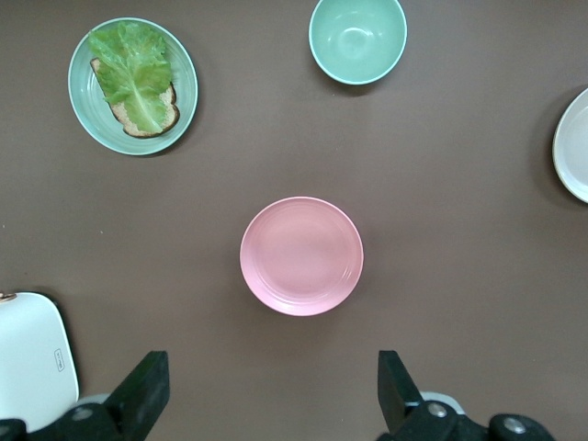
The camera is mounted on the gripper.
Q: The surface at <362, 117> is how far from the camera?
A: 21.9in
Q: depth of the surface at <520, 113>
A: 21.5in
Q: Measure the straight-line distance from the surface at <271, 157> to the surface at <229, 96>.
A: 4.5in
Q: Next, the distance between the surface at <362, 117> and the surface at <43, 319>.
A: 24.1in
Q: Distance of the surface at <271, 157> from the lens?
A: 22.5in
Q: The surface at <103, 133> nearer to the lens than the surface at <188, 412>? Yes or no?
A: yes
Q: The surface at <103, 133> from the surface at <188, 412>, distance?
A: 20.1in
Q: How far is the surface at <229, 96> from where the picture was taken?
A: 22.0in
